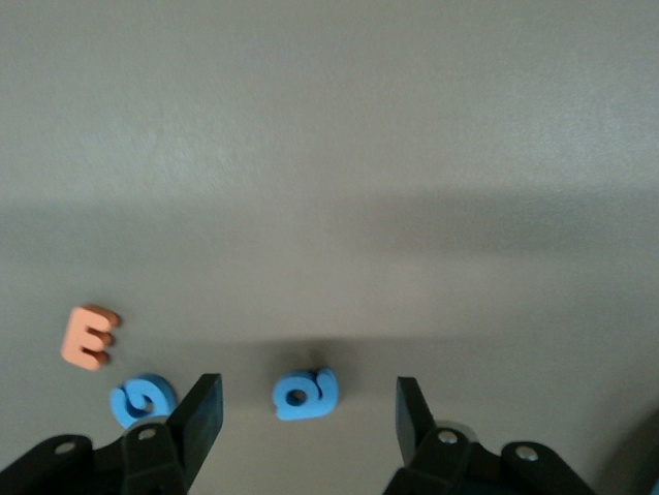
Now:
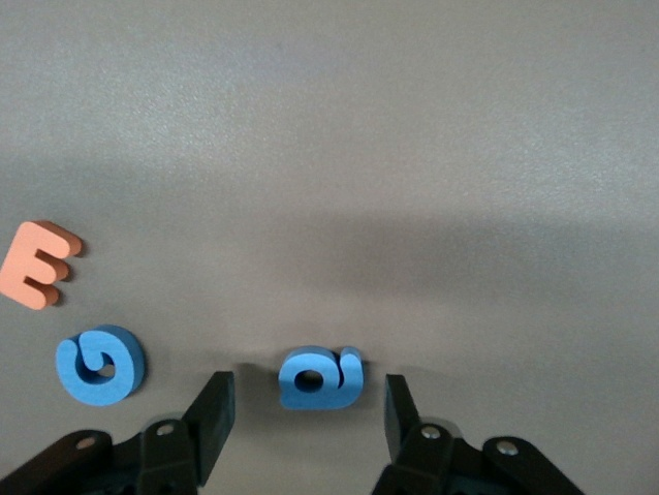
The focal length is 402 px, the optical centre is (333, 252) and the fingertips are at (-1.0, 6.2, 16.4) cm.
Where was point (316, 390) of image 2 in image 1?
[302, 403]
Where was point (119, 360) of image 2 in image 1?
[155, 399]
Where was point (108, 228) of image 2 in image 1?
[134, 301]
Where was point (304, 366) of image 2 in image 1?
[290, 387]
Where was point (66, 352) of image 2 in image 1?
[117, 398]
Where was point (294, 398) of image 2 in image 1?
[287, 411]
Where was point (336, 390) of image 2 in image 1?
[317, 402]
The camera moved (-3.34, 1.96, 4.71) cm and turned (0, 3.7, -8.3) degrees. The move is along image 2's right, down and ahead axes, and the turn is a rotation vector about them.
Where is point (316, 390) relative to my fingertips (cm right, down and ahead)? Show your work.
Same point in image 1: (302, 403)
Lens distortion: small
Corrected for the turn = (302, 403) rotated by (0, -3.7, 8.3) degrees = (254, 396)
Shift in x = 254 - 316 = -62 px
Pixels from centre = 254 - 333 = -79 px
Depth = (focal length * move right - pixels from centre * move ahead) / shift = (402 * (-3.34) - (-79) * 4.71) / (-62) = (-1342.68 - (-372.09)) / (-62) = -970.59 / (-62) = 15.7 cm
Right of the camera = (x - centre x) * depth / focal length = (316 - 333) * 15.7 / 402 = -0.7 cm
Down from the camera = (y - centre y) * depth / focal length = (390 - 252) * 15.7 / 402 = 5.4 cm
From the fingertips = (right, down, depth) - fingertips = (-0.7, 5.4, 15.7) - (-1.0, 6.2, 16.4) = (0.3, -0.8, -0.7) cm
Between the fingers? yes
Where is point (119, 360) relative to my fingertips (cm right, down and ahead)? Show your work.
Same point in image 1: (155, 399)
Lens distortion: small
Corrected for the turn = (155, 399) rotated by (0, -3.7, 8.3) degrees = (103, 374)
Shift in x = 103 - 119 = -16 px
Pixels from centre = 103 - 333 = -230 px
Depth = (focal length * move right - pixels from centre * move ahead) / shift = (402 * (-3.34) - (-230) * 4.71) / (-16) = (-1342.68 - (-1083.3)) / (-16) = -259.38 / (-16) = 16.2 cm
Right of the camera = (x - centre x) * depth / focal length = (119 - 333) * 16.2 / 402 = -8.6 cm
Down from the camera = (y - centre y) * depth / focal length = (360 - 252) * 16.2 / 402 = 4.4 cm
From the fingertips = (right, down, depth) - fingertips = (-8.6, 4.4, 16.2) - (-1.0, 6.2, 16.4) = (-7.6, -1.8, -0.2) cm
Between the fingers? no
